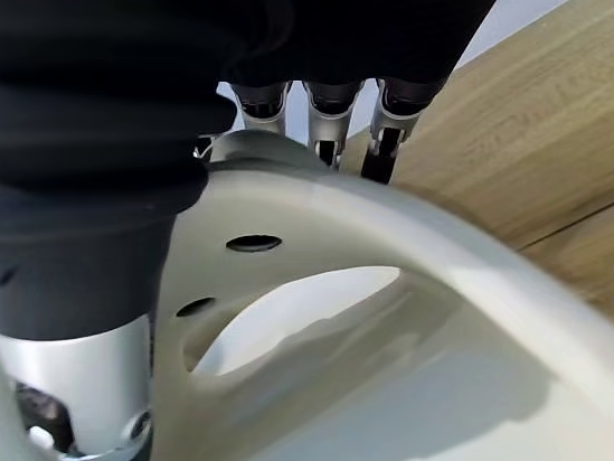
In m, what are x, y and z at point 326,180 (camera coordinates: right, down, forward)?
(0.005, -0.012, 0.087)

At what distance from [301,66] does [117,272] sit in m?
0.06

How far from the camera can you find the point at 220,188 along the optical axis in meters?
0.09

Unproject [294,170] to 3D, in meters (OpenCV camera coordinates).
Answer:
(-0.003, -0.015, 0.090)

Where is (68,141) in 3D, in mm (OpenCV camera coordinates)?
(-32, -12, 48)

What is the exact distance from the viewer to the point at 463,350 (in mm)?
142

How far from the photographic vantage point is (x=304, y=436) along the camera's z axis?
0.16 metres

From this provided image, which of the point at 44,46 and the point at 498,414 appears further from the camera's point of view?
the point at 498,414

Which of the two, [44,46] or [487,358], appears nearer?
[44,46]

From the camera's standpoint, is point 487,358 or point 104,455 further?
point 487,358

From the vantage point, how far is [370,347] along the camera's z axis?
0.18m

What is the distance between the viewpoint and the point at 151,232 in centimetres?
6.2

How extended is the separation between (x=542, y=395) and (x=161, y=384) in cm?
16.9

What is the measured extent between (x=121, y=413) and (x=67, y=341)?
23mm

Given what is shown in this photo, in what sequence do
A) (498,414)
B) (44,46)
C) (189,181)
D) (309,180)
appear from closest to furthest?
(44,46) < (189,181) < (309,180) < (498,414)

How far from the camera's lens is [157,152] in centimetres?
5.8

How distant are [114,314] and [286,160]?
0.06 meters

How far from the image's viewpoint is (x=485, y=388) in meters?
0.13

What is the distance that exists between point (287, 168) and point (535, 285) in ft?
0.20

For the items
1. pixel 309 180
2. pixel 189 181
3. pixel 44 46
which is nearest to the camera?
pixel 44 46

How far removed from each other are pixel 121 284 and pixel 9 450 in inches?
2.81

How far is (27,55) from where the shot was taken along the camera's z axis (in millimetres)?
42

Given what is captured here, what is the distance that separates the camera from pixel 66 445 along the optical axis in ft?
0.23
